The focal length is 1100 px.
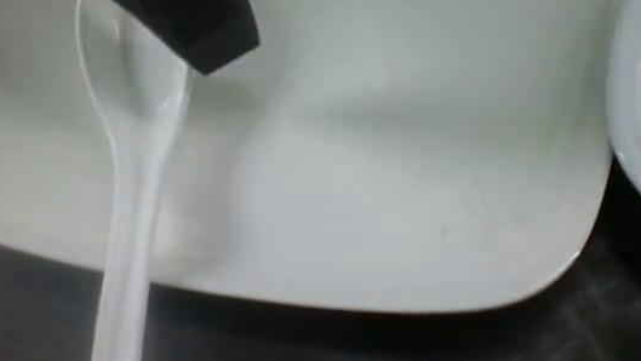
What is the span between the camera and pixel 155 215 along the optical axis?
1.167 ft

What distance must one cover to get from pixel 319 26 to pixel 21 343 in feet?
0.475

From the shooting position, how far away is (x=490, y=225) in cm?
34.6

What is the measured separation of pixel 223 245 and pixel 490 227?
0.085 m

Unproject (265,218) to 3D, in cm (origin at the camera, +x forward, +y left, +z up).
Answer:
(35.6, 1.8, -1.2)

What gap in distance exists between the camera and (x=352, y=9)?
0.384 m

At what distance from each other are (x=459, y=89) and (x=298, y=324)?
9.5 cm

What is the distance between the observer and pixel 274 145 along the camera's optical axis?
0.366 meters

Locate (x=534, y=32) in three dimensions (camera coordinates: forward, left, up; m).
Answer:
(0.372, -0.073, 0.051)

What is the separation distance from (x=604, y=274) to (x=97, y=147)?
0.169 metres

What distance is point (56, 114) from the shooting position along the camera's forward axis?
37.6 centimetres

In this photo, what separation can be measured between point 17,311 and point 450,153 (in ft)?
0.484

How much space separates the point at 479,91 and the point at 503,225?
49 mm

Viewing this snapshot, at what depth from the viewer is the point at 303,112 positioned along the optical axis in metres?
0.370

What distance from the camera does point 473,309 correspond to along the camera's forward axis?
1.068 feet

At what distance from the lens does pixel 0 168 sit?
0.364 metres

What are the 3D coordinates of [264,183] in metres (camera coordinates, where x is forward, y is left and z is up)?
(0.361, 0.018, -0.001)

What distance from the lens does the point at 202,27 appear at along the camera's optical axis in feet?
0.987
